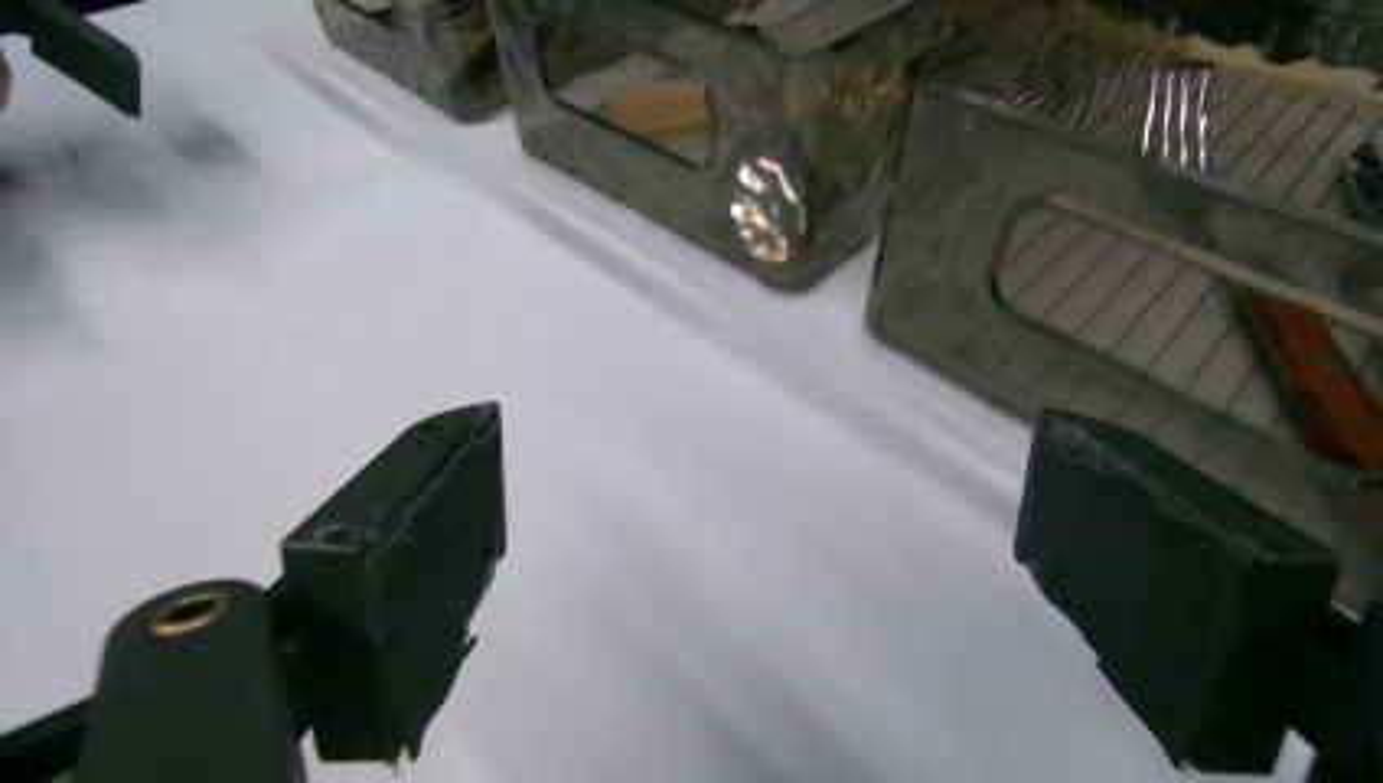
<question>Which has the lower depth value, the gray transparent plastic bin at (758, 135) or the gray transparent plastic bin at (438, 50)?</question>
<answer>the gray transparent plastic bin at (758, 135)</answer>
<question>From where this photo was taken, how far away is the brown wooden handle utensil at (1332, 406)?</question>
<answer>17.0 cm</answer>
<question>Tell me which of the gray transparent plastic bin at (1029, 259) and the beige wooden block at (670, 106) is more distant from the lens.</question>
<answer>the beige wooden block</answer>
